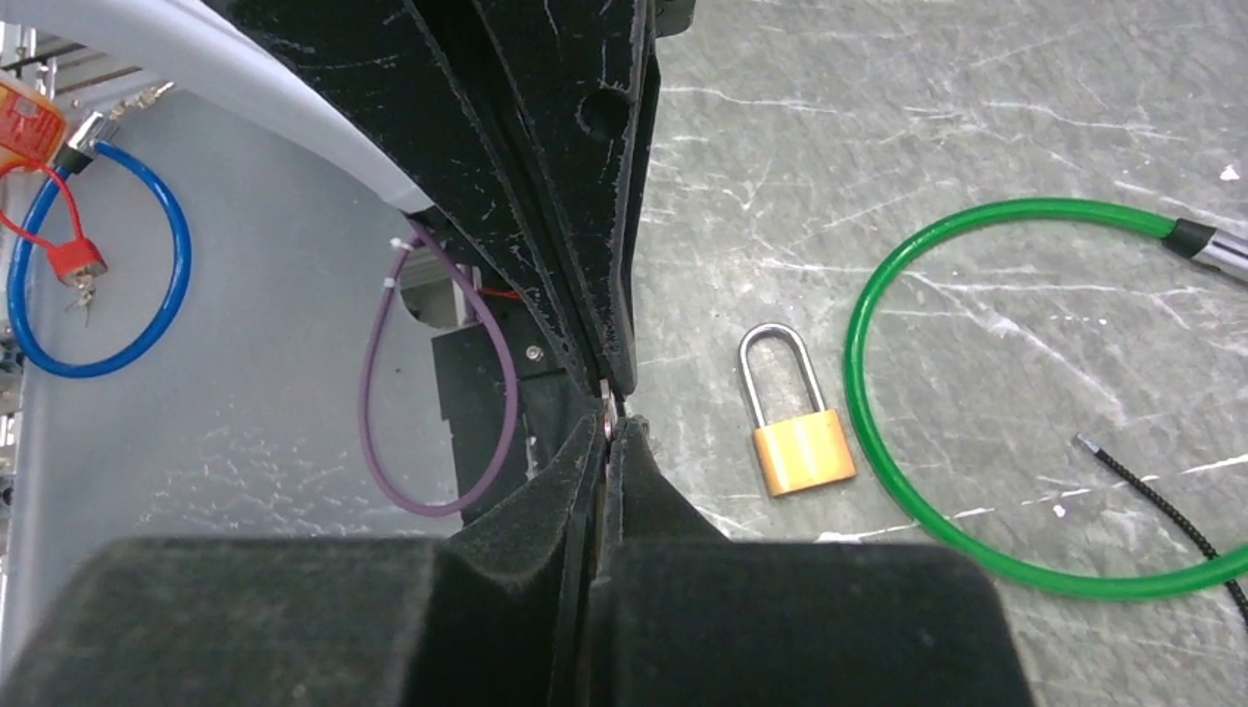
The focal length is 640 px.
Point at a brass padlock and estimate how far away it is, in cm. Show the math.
Position in the image: (804, 448)
Edge pixels: (767, 322), (813, 487)
Size in the image = √((813 − 767)² + (487 − 322)²) = 171 px
True size ≈ 11.6 cm
Distance from the camera = focal length × true size ÷ size in the image = 640 × 11.6 ÷ 171 = 43.4 cm
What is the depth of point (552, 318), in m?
0.130
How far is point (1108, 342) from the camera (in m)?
0.410
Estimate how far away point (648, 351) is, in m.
0.461
